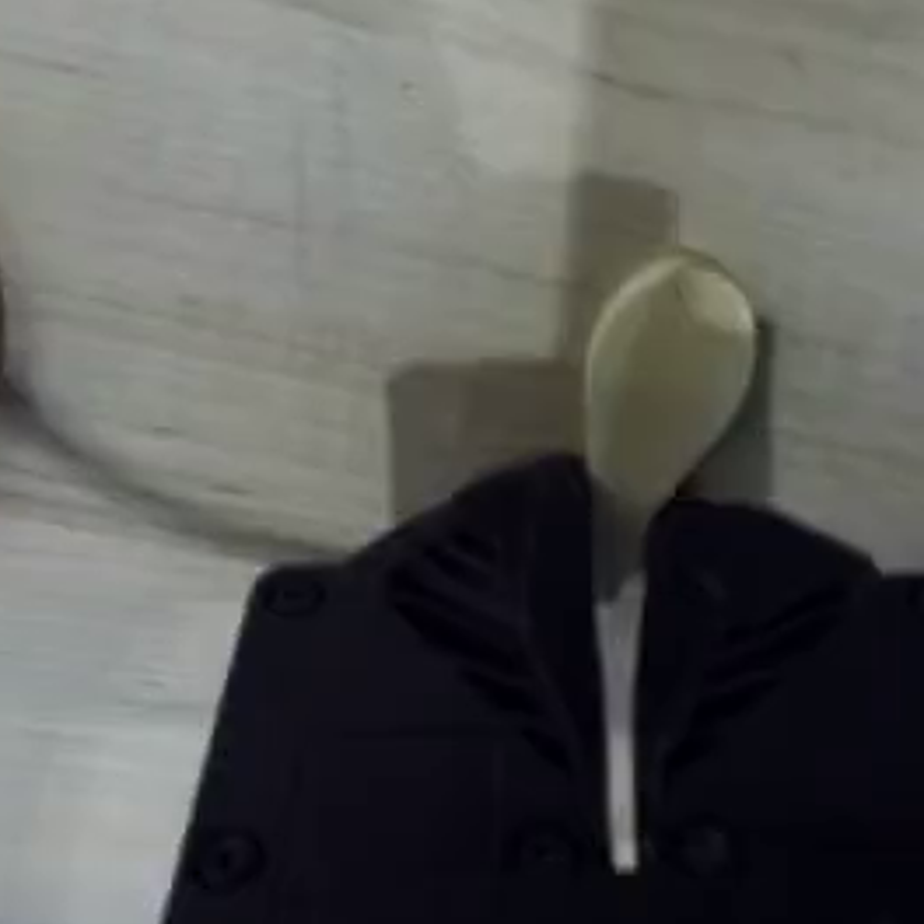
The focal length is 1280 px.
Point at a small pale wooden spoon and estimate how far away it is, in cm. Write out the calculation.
Pixel: (673, 334)
Edges: (595, 327), (715, 439)
Size in pixels = sqrt((715 - 595)^2 + (439 - 327)^2) = 164 px
Actual size ≈ 2.5 cm
Distance from the camera = focal length * actual size / size in pixels = 1280 * 2.5 / 164 = 19.5 cm
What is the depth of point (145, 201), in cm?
18.3
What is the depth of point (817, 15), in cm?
17.5
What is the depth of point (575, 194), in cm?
18.5
